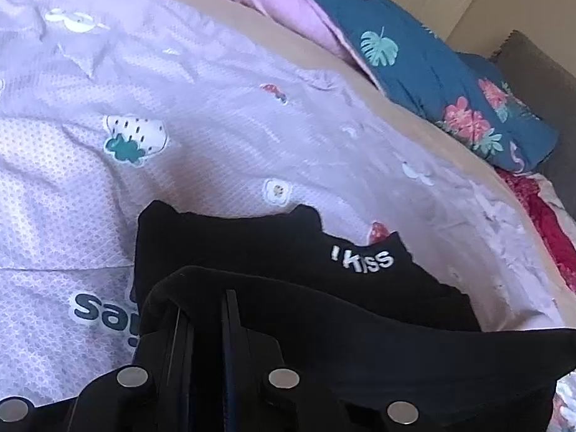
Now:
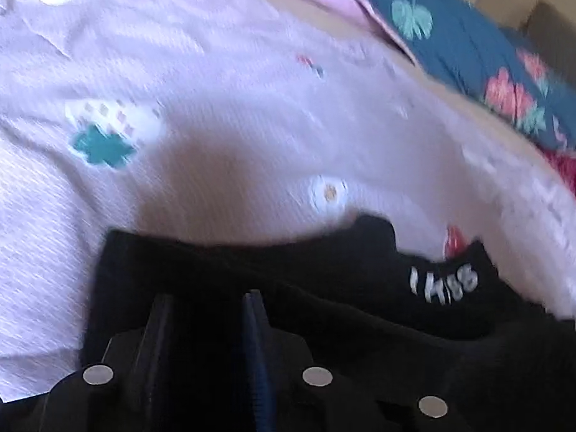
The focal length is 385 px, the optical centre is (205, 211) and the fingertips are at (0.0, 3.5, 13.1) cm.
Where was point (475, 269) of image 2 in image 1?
[392, 254]
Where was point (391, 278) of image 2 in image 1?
[317, 248]
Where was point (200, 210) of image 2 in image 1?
[187, 194]
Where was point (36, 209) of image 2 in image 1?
[87, 184]
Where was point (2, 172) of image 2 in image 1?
[64, 159]
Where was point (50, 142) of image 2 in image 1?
[92, 143]
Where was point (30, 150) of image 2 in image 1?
[82, 147]
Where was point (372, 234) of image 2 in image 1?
[303, 218]
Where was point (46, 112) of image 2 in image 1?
[87, 122]
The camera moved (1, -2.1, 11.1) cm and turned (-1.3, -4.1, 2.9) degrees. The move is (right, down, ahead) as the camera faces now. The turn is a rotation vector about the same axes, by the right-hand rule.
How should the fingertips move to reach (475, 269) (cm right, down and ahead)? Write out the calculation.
Same point in image 1: (392, 254)
Lens distortion: too large to triangulate
Depth: about 25.2 cm
Right of the camera: about 21.8 cm
Down from the camera: about 4.7 cm
From the fingertips = (right, down, depth) - fingertips = (21.8, 4.7, 25.2) - (0.0, 3.5, 13.1) = (21.8, 1.2, 12.1) cm
Between the fingers? no
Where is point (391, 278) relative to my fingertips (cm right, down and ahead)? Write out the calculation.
Same point in image 1: (317, 248)
Lens distortion: too large to triangulate
Depth: about 21.0 cm
Right of the camera: about 11.2 cm
Down from the camera: about 4.0 cm
From the fingertips = (right, down, depth) - fingertips = (11.2, 4.0, 21.0) - (0.0, 3.5, 13.1) = (11.2, 0.5, 7.9) cm
Between the fingers? no
